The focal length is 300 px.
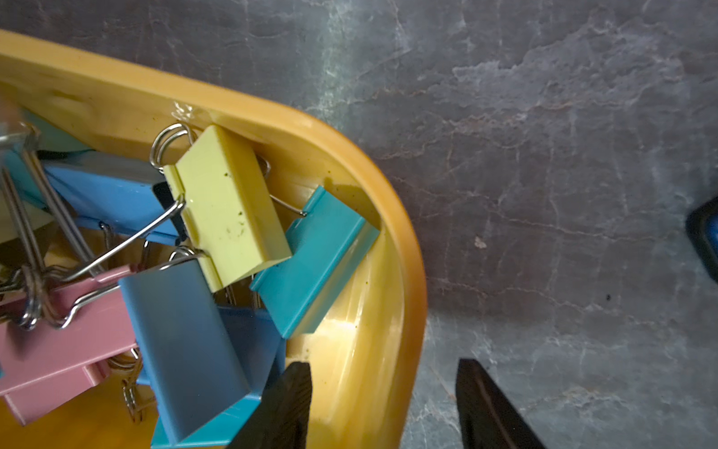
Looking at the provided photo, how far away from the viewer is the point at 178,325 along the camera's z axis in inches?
4.27

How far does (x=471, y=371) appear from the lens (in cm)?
9.1

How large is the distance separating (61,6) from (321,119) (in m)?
0.134

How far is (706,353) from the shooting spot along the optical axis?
133 mm

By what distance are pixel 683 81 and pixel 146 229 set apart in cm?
23.3

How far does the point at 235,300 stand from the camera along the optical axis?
14.4 cm

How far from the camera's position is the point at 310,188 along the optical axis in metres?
0.139

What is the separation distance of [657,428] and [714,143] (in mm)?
126

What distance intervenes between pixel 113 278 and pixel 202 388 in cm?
6.4

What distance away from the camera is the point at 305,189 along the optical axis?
0.140m

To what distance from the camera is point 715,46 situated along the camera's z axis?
0.379ft

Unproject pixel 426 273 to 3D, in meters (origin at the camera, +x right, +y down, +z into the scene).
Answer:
(0.033, 0.021, 0.144)

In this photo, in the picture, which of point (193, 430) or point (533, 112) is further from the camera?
point (533, 112)

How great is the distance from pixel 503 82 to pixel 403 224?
0.095 metres

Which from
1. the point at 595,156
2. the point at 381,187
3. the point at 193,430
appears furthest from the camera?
the point at 595,156

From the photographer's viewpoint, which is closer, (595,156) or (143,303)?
(143,303)

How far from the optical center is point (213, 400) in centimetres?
10.8

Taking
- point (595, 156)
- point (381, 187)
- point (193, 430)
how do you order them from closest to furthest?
point (381, 187), point (193, 430), point (595, 156)

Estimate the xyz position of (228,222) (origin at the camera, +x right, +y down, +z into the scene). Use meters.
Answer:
(-0.047, -0.001, 0.113)

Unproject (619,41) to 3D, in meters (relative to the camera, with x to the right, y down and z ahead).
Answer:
(0.113, -0.074, 0.120)

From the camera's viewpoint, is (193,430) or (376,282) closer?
(193,430)

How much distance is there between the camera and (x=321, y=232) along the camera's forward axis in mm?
123
